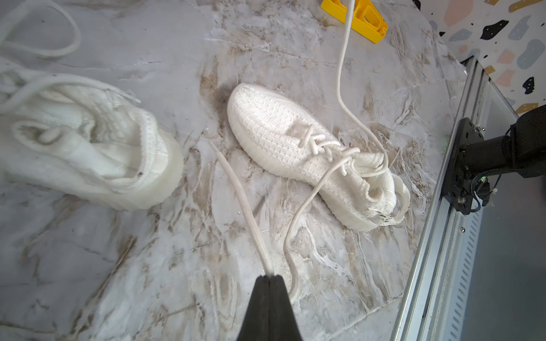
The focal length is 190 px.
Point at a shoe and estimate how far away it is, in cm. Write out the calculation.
Location: (84, 145)
Opposite edges: (70, 193), (100, 82)
Apparent size = sqrt((100 - 70)^2 + (193 - 82)^2) = 115 px
True size ≈ 7.9 cm
Depth = focal length * true size / apparent size = 190 * 7.9 / 115 = 13.1 cm
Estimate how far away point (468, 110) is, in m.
0.448
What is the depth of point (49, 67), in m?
0.175
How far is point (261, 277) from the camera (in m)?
0.092
